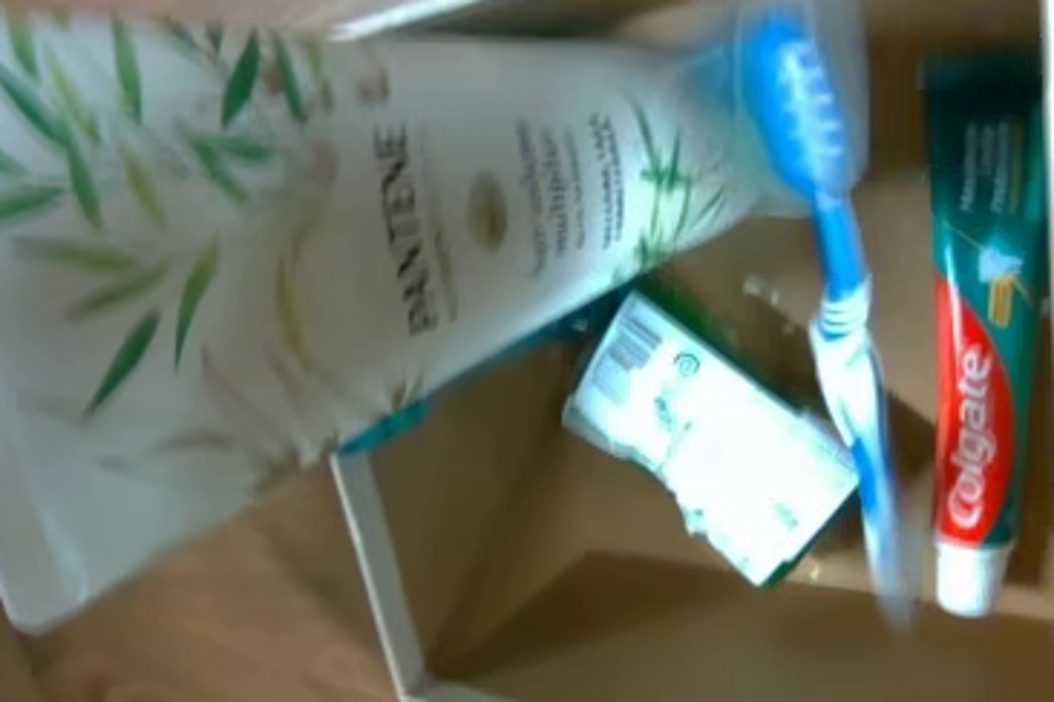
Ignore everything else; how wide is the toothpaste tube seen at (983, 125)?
Approximately 2.2 centimeters
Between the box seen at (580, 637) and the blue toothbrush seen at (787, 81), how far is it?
Approximately 17.8 centimeters
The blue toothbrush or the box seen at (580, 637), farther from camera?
The box
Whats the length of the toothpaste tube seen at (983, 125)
Approximately 14.2 centimeters
